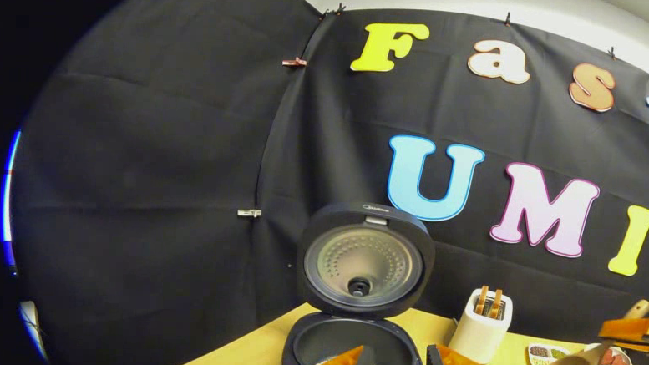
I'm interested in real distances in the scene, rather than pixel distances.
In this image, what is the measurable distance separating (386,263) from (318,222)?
0.143 metres

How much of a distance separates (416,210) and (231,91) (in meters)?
0.853

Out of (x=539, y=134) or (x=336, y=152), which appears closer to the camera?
(x=539, y=134)

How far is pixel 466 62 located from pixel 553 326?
1.203 m

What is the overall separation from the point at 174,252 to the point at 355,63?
3.508 ft

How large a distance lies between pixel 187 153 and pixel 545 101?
1251mm

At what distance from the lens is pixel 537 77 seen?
69.5 centimetres

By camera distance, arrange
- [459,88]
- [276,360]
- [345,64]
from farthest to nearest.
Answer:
[345,64] > [459,88] > [276,360]

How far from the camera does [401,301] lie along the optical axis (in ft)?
1.395

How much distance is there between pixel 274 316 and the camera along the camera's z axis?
1.061m

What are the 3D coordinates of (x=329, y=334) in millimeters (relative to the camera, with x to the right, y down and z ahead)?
(-9, 310, 419)

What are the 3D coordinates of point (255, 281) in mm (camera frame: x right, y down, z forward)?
(-335, 474, 1103)

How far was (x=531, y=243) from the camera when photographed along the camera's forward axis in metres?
0.666

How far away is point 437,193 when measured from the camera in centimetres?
85.1

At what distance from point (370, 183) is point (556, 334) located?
0.988 meters

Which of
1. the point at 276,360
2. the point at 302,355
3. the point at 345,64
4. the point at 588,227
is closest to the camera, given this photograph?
the point at 302,355

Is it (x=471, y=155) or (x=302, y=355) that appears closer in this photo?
(x=302, y=355)

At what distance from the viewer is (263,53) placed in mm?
1000

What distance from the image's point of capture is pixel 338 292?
1.481ft

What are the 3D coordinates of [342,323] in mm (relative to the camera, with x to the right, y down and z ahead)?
(19, 291, 429)

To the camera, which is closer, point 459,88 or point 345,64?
point 459,88

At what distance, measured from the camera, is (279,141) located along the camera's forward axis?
1.133 m

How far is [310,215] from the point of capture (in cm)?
107.8
